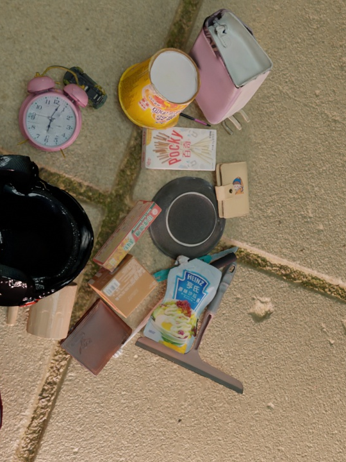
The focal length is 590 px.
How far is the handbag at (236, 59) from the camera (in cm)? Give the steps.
Edges: (203, 21), (253, 95)
True span across the line of sight: about 16.6 cm
Apparent span = sqrt((253 - 203)^2 + (95 - 21)^2) = 89 px
Distance = focal length * true span / apparent span = 590 * 16.6 / 89 = 110.0 cm
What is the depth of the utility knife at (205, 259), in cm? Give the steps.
Edges: (154, 278), (237, 250)
True span across the line of sight: about 18.3 cm
Apparent span = sqrt((237 - 154)^2 + (278 - 250)^2) = 88 px
Distance = focal length * true span / apparent span = 590 * 18.3 / 88 = 122.7 cm
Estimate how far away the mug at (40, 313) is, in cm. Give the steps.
Edges: (6, 321), (76, 293)
True span across the line of sight: about 14.3 cm
Apparent span = sqrt((76 - 6)^2 + (321 - 293)^2) = 75 px
Distance = focal length * true span / apparent span = 590 * 14.3 / 75 = 112.5 cm
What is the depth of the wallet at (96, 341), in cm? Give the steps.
Edges: (116, 314), (77, 360)
True span across the line of sight: about 12.2 cm
Apparent span = sqrt((116 - 77)^2 + (360 - 314)^2) = 60 px
Distance = focal length * true span / apparent span = 590 * 12.2 / 60 = 120.0 cm
